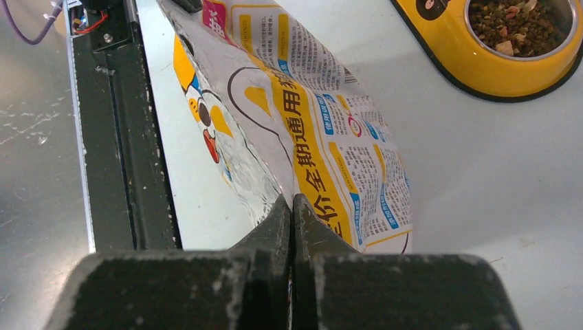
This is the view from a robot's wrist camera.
- Measured only along the gripper's pointing direction, how far away from the fingertips is the yellow double bowl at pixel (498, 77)?
- Something like 262 millimetres.
- Could you work out how far sideways the hand has to go to line up with the yellow double bowl?
- It comes to 277 millimetres right.
